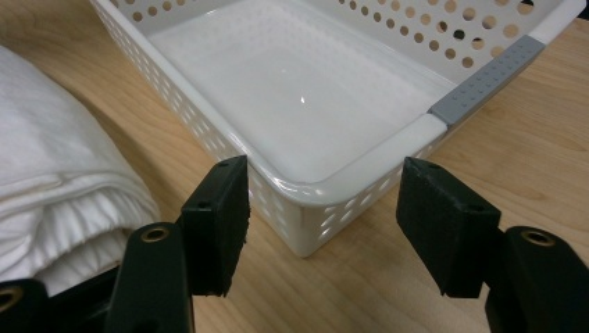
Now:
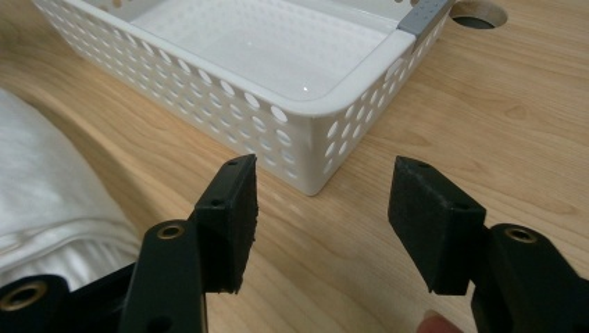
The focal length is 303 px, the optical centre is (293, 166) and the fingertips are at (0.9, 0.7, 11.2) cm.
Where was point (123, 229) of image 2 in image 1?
[142, 189]
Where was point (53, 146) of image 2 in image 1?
[79, 112]
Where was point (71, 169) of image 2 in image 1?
[96, 133]
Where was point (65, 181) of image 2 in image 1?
[94, 140]
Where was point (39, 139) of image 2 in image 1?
[67, 104]
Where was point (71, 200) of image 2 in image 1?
[100, 156]
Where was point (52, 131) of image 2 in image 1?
[75, 101]
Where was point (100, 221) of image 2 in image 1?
[124, 177]
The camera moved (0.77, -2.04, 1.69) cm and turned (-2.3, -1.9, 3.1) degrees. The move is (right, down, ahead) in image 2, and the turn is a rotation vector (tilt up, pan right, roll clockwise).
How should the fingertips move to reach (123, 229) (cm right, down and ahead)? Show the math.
Same point in image 1: (142, 189)
Lens distortion: small
With the camera's turn undone = (142, 189) rotated by (2.3, 1.9, -3.1) degrees = (156, 184)
Disparity in y = 184 - 229 = -45 px
Pixels from centre = 184 - 166 = 18 px
Depth = (focal length · move down - pixels from centre · move ahead) / disparity = (303 · (-2.04) - 18 · 1.69) / (-45) = (-618.12 - 30.42) / (-45) = -648.54 / (-45) = 14.4 cm
Right of the camera = (x - centre x) · depth / focal length = (123 - 293) · 14.4 / 303 = -8.1 cm
Down from the camera = (y - centre y) · depth / focal length = (229 - 166) · 14.4 / 303 = 3.0 cm
From the fingertips = (right, down, depth) - fingertips = (-8.1, 3.0, 14.4) - (0.9, 0.7, 11.2) = (-9.0, 2.3, 3.2) cm
Would the fingertips close on that exact spot? no
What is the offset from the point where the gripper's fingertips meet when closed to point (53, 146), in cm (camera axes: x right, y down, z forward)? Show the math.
Same point in image 1: (79, 112)
Lens distortion: small
With the camera's turn undone = (79, 112) rotated by (2.3, 1.9, -3.1) degrees = (89, 112)
Disparity in x = 89 - 53 = 36 px
Pixels from centre = 89 - 293 = -204 px
Depth = (focal length · move right - pixels from centre · move ahead) / disparity = (303 · 0.77 - (-204) · 1.69) / 36 = (233.31 - (-344.76)) / 36 = 578.07 / 36 = 16.1 cm
Right of the camera ≈ -12.9 cm
Down from the camera ≈ -1.1 cm
From the fingertips = (right, down, depth) - fingertips = (-12.9, -1.1, 16.1) - (0.9, 0.7, 11.2) = (-13.8, -1.8, 4.9) cm
Would the fingertips close on that exact spot? no
